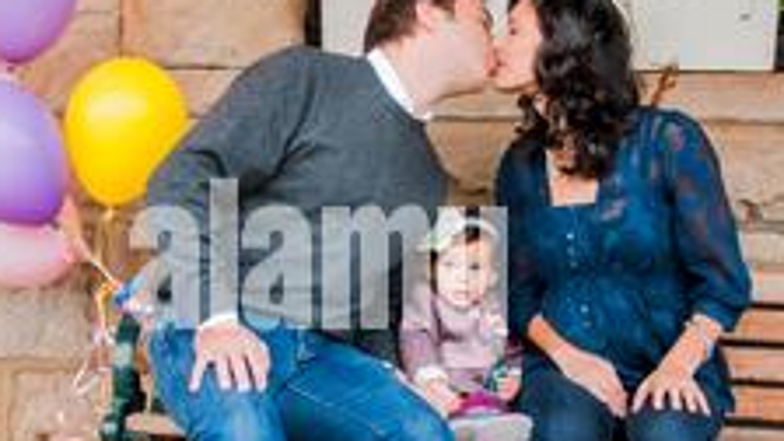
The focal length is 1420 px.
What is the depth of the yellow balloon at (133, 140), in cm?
285.5
